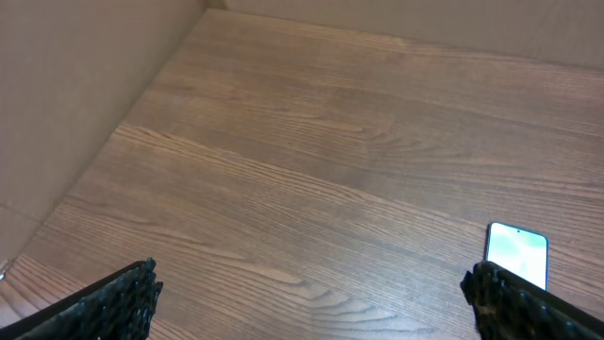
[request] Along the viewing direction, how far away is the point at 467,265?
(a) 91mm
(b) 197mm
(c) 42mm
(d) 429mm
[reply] (d) 429mm
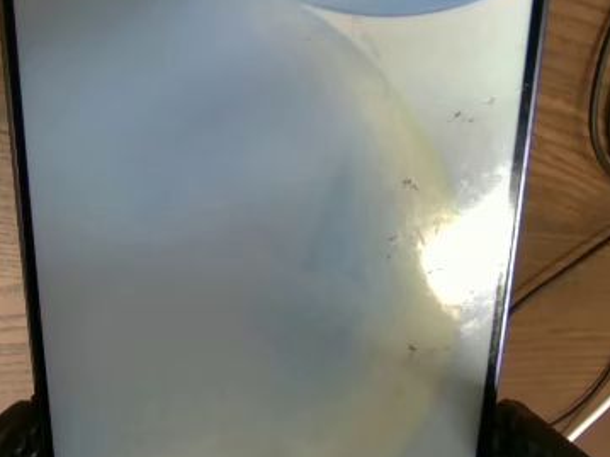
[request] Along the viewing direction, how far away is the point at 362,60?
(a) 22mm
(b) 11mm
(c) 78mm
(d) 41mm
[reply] (c) 78mm
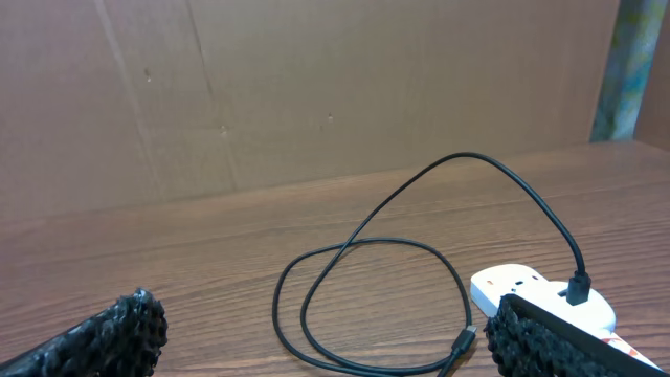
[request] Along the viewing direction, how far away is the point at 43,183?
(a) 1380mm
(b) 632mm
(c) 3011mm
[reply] (b) 632mm
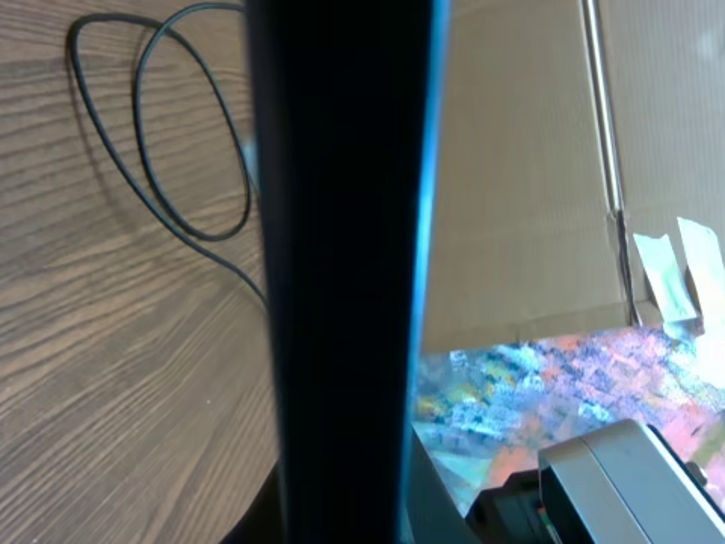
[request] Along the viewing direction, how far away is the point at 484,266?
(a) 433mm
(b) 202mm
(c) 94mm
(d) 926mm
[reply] (d) 926mm
